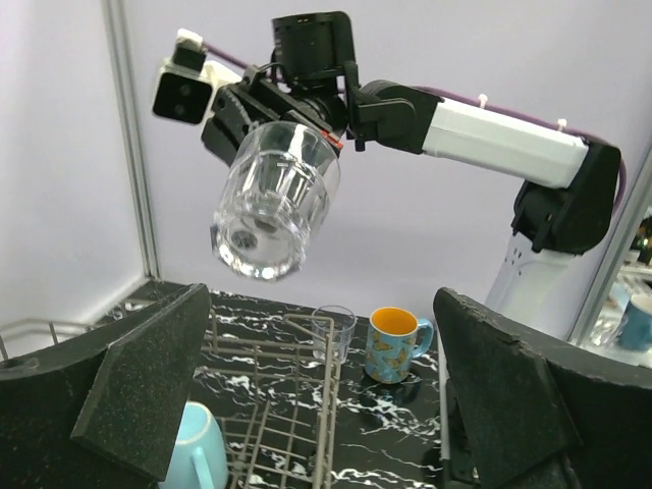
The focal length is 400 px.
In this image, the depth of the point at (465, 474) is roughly 56 cm.
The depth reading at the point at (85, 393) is 7 cm.
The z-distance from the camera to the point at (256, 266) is 20 cm.
